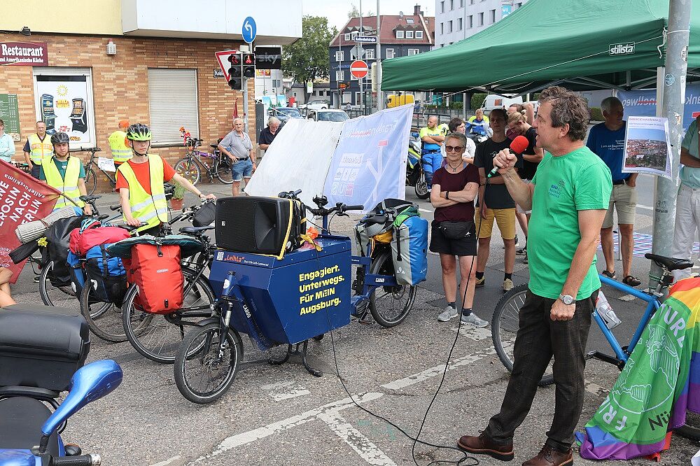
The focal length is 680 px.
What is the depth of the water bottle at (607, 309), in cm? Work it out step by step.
Edge pixels: (598, 291), (619, 325)
Actual size ≈ 26.9 cm
Size in pixels = sqrt((619 - 598)^2 + (325 - 291)^2) = 40 px
Distance = focal length * actual size / size in pixels = 680 * 26.9 / 40 = 457.3 cm
